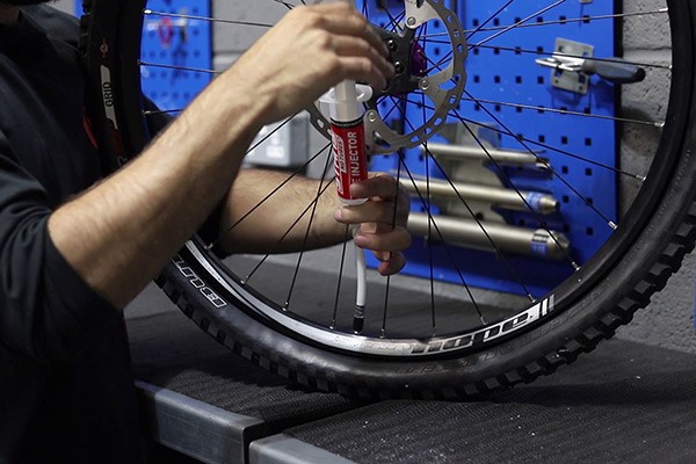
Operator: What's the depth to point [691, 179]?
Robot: 151 cm
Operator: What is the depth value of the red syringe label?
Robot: 156 cm
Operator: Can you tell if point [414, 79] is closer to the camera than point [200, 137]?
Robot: no
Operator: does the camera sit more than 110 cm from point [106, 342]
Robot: yes
